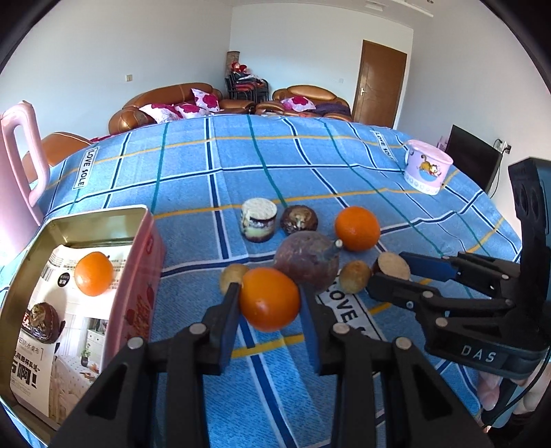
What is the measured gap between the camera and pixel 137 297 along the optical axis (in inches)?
4.48

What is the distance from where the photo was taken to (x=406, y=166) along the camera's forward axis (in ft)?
1.148

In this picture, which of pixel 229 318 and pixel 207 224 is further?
pixel 207 224

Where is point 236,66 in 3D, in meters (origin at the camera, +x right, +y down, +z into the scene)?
(-0.602, -3.108, 2.920)

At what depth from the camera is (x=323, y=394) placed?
3.92 inches

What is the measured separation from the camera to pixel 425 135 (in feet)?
7.871

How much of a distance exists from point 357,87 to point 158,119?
11.500 ft

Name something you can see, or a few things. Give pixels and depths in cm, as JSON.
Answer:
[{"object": "tin", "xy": [138, 276], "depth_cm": 11.9}]

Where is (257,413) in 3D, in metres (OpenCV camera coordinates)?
(-0.007, 0.103, 0.090)

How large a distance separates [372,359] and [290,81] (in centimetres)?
437.3

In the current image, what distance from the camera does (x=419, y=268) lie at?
5.86 inches

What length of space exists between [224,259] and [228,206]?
0.078m

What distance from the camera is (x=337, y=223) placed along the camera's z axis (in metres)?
0.193

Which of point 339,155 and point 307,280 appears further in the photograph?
point 339,155

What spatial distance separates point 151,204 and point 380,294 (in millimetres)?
255

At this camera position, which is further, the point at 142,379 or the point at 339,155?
the point at 339,155

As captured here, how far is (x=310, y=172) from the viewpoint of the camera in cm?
30.7

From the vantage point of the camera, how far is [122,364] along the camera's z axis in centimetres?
5.0
